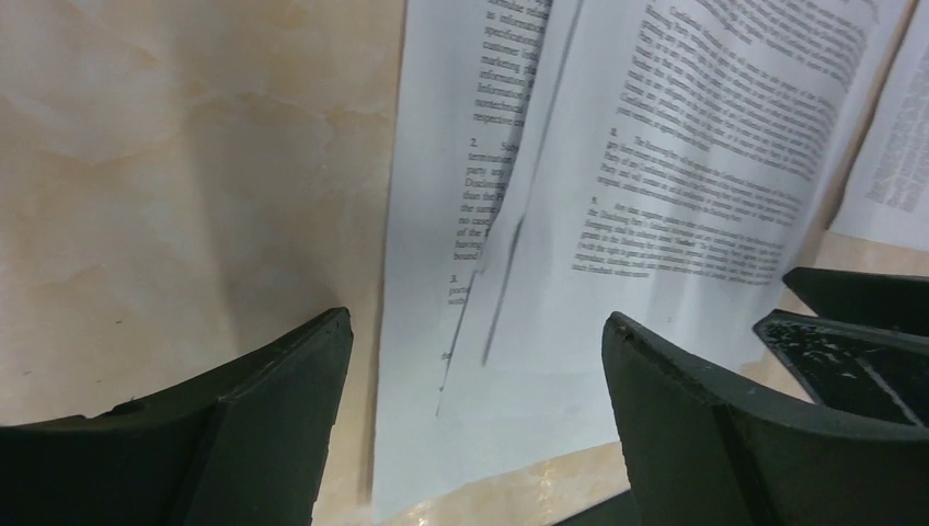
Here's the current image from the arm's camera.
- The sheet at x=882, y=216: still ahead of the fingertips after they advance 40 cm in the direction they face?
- no
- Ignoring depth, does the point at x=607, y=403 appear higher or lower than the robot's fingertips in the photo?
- lower
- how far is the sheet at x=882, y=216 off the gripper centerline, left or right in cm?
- right: 28.2 cm
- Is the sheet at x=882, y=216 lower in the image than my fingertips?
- no
